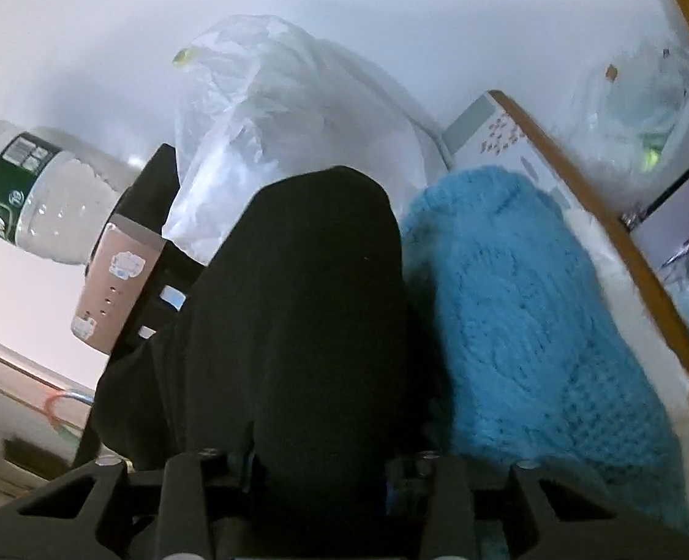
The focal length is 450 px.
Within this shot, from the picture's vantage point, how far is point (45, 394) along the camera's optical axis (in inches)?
102.89

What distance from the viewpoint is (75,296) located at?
0.912m

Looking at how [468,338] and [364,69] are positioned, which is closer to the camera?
[468,338]

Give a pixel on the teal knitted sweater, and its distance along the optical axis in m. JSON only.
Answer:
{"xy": [532, 312], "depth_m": 0.145}

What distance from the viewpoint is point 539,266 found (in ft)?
0.519

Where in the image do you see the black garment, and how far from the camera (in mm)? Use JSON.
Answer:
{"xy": [312, 312], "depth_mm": 123}

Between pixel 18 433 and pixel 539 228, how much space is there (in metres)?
4.195

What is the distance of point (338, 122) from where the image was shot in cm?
42.8

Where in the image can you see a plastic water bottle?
[23,195]

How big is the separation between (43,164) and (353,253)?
2.100 feet

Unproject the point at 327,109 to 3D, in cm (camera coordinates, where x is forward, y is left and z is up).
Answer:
(42.8, 1.5, 16.8)

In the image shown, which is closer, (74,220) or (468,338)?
(468,338)

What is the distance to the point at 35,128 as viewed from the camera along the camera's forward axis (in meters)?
0.656

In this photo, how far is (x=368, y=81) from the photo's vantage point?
2.107 feet

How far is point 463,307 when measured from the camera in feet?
0.539

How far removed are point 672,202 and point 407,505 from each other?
0.663 m

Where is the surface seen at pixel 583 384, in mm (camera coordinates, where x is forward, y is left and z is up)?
(121, -73, -30)

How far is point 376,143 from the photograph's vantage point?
18.74 inches

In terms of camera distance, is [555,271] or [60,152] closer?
[555,271]
